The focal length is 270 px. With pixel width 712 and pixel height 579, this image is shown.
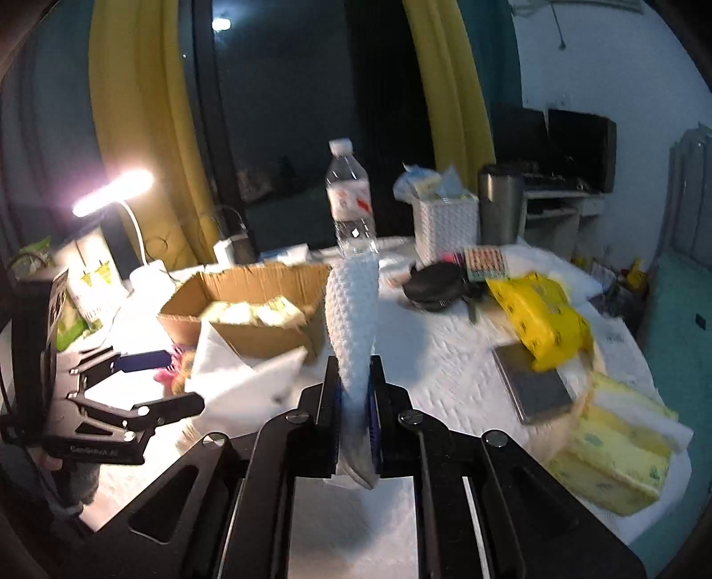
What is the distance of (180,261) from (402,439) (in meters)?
0.79

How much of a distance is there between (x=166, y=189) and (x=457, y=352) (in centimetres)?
76.3

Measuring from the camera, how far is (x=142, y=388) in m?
0.29

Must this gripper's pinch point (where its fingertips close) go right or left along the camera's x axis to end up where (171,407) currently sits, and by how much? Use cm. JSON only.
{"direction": "left", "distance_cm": 12.1}

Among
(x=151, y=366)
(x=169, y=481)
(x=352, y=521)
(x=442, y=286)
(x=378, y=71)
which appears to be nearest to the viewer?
(x=169, y=481)

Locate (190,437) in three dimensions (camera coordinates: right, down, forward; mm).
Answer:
(-152, 138, 199)

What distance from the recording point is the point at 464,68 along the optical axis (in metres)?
0.67

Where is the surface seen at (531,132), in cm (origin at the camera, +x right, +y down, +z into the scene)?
(102.3, -89.7, 111.8)

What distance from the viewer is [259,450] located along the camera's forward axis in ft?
0.20

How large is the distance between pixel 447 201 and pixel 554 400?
0.33 meters

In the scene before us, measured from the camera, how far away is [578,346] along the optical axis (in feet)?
0.74

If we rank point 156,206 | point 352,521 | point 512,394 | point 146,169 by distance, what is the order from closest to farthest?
1. point 352,521
2. point 512,394
3. point 146,169
4. point 156,206

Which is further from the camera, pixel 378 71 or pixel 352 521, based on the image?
pixel 378 71

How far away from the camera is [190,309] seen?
0.42 meters

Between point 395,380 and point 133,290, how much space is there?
0.62m

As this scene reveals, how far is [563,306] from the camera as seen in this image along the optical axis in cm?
25.5

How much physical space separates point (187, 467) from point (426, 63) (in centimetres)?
106.8

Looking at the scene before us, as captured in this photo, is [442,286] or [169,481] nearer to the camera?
[169,481]

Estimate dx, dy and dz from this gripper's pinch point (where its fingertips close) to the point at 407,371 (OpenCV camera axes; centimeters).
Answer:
(5.9, 5.1, 15.5)

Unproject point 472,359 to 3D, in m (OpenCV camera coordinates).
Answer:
(0.135, 0.077, 0.278)

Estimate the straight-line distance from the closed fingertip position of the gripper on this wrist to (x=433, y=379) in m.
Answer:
0.17

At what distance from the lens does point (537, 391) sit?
0.21 metres

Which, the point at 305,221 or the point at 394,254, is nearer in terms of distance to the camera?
the point at 394,254

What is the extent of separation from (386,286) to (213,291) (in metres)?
0.30

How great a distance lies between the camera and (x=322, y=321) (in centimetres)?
31.6

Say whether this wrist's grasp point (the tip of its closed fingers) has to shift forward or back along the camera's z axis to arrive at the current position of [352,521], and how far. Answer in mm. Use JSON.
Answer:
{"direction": "forward", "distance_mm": 27}

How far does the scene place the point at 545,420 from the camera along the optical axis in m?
0.19
